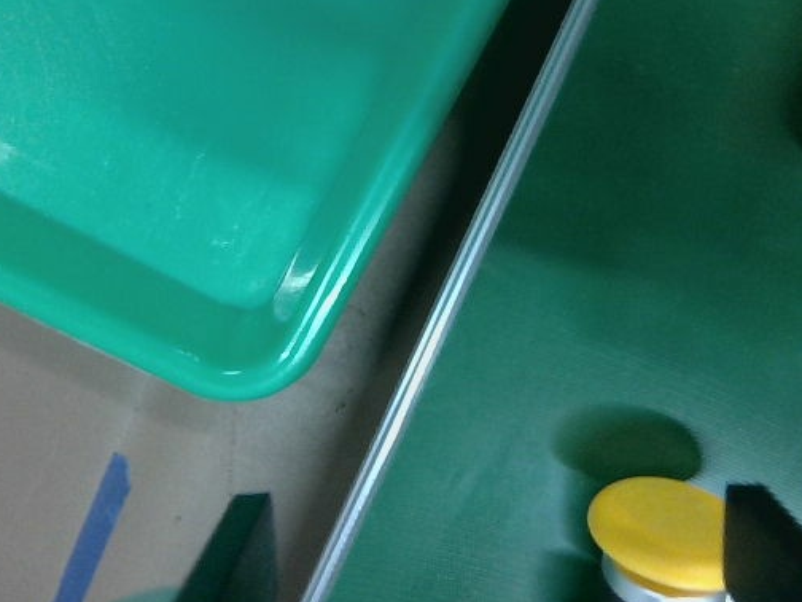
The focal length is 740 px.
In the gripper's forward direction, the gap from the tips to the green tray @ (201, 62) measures 7.5 centimetres.
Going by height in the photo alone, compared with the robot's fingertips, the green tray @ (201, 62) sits higher.
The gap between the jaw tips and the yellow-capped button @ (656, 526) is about 5.8 centimetres.
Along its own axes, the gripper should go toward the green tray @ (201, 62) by 8.4 centimetres left and 10.3 centimetres up.
